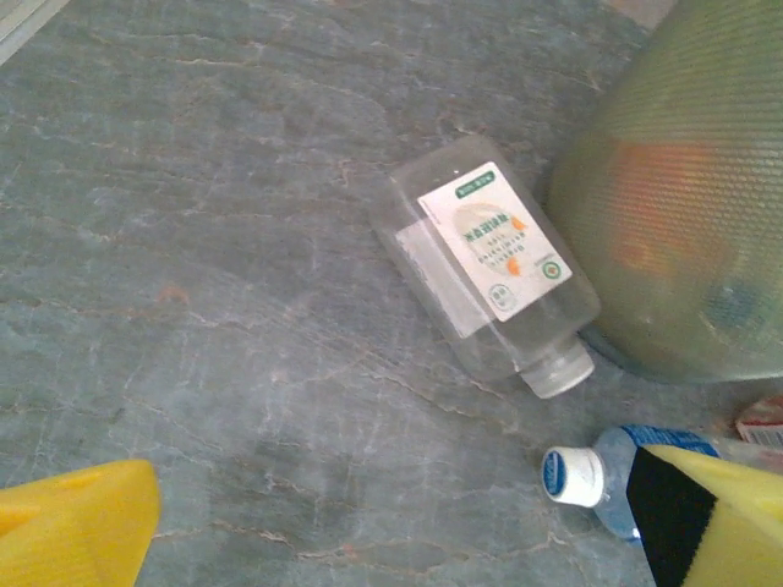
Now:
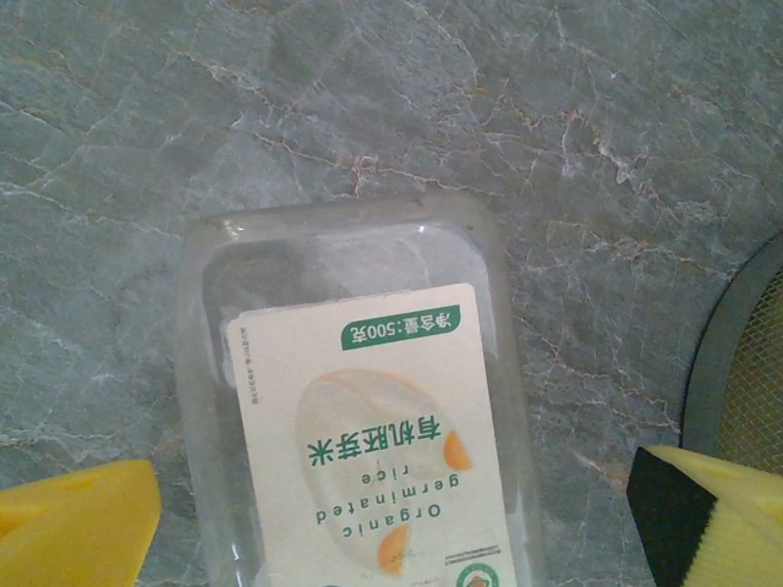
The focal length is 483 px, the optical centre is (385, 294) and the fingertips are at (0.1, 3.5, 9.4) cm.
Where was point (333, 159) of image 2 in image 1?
[329, 165]
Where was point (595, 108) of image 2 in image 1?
[449, 111]
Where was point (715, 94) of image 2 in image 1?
[509, 90]
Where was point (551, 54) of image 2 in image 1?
[418, 94]
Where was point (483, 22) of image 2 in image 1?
[380, 88]
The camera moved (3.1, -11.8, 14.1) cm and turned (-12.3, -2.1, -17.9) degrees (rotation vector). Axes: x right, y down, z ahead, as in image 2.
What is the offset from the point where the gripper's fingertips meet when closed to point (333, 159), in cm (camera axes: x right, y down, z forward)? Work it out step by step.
In image 1: (329, 165)
Lens distortion: small
With the camera's turn undone = (329, 165) rotated by (12.3, 2.1, 17.9) degrees = (406, 38)
Disparity in y = 38 - 159 = -121 px
Pixels from centre = 38 - 294 = -256 px
Depth = (focal length × move down - pixels from centre × move ahead) / disparity = (483 × (-11.8) - (-256) × 14.1) / (-121) = (-5699.4 - (-3609.6)) / (-121) = -2089.8 / (-121) = 17.3 cm
Right of the camera = (x - centre x) × depth / focal length = (333 - 385) × 17.3 / 483 = -1.9 cm
Down from the camera = (y - centre y) × depth / focal length = (159 - 294) × 17.3 / 483 = -4.8 cm
Offset = (right, down, depth) - fingertips = (-1.9, -4.8, 17.3) - (0.1, 3.5, 9.4) = (-2.0, -8.3, 7.9) cm
Would closing now pinch that exact spot? no
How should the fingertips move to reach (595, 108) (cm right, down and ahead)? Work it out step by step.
In image 1: (449, 111)
Lens distortion: small
With the camera's turn undone = (449, 111) rotated by (12.3, 2.1, 17.9) degrees = (552, 16)
Disparity in y = 16 - 108 = -92 px
Pixels from centre = 16 - 294 = -278 px
Depth = (focal length × move down - pixels from centre × move ahead) / disparity = (483 × (-11.8) - (-278) × 14.1) / (-92) = (-5699.4 - (-3919.8)) / (-92) = -1779.6 / (-92) = 19.3 cm
Right of the camera = (x - centre x) × depth / focal length = (595 - 385) × 19.3 / 483 = 8.4 cm
Down from the camera = (y - centre y) × depth / focal length = (108 - 294) × 19.3 / 483 = -7.4 cm
Offset = (right, down, depth) - fingertips = (8.4, -7.4, 19.3) - (0.1, 3.5, 9.4) = (8.3, -10.9, 9.9) cm
Would closing now pinch that exact spot? no
